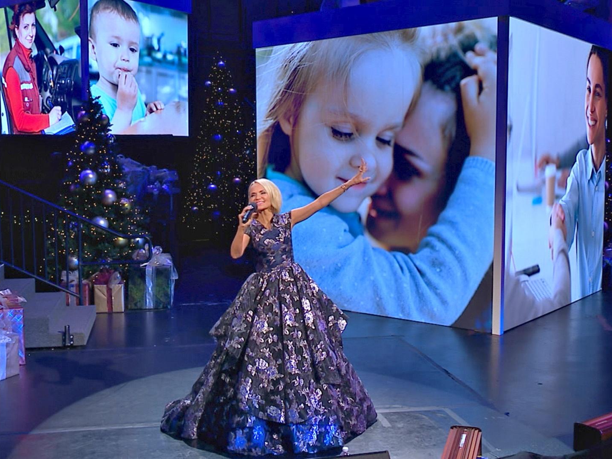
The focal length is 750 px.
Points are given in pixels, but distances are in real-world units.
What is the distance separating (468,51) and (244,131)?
21.5 ft

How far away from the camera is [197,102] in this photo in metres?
13.1

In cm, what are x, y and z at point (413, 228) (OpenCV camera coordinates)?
(112, -1, 777)

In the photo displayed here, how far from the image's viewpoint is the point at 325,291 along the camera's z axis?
8.45 meters

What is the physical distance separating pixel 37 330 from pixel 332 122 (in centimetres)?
373

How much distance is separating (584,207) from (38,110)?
7.55 meters

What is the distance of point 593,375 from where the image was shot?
5.86 m

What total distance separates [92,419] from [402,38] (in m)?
4.95

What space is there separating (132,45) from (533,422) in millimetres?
8963

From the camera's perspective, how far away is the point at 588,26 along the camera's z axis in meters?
8.77

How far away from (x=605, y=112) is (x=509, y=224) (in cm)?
349

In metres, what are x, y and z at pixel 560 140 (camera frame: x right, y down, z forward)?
(2.81, -0.99, 8.30)

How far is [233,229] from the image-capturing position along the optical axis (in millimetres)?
13482

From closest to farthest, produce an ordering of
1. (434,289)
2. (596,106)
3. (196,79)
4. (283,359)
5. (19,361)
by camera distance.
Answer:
(283,359), (19,361), (434,289), (596,106), (196,79)

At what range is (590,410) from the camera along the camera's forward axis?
5.00 metres

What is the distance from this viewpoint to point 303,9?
43.6 ft

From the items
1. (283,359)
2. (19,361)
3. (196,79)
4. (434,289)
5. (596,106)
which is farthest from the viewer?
(196,79)

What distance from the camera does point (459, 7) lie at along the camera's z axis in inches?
284

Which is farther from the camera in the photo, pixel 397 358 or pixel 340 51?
pixel 340 51

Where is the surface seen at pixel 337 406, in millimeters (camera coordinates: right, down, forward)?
(181, 1008, 4279)

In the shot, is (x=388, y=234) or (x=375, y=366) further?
(x=388, y=234)

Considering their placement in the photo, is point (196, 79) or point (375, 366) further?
point (196, 79)

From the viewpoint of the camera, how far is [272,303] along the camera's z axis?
429cm
